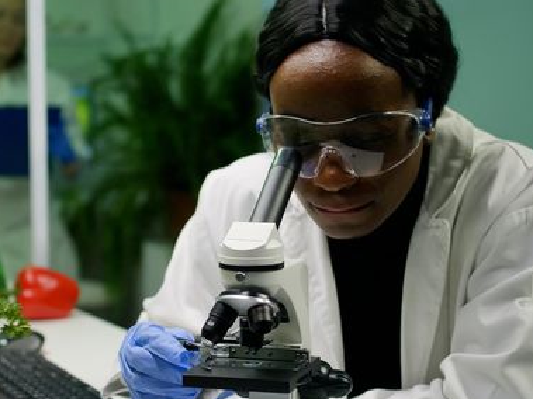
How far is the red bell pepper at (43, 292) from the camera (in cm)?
218.4
